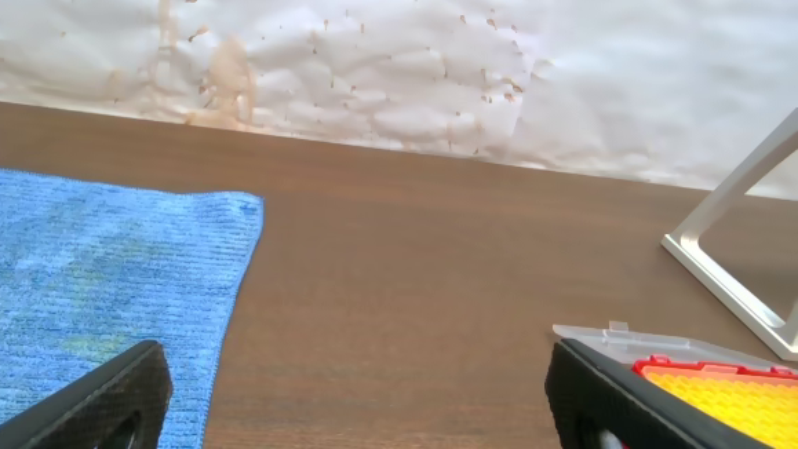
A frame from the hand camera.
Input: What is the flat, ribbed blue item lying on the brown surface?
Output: It looks like a cloth or small towel.
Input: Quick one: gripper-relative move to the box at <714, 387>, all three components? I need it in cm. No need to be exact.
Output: right by 20 cm / down by 13 cm / forward by 12 cm
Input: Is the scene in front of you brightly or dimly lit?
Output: Brightly lit
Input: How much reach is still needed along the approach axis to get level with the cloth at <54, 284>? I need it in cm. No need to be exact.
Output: 18 cm
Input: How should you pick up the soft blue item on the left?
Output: Pinch it by an edge or corner and lift it gently.
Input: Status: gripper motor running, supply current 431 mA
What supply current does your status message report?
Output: 431 mA
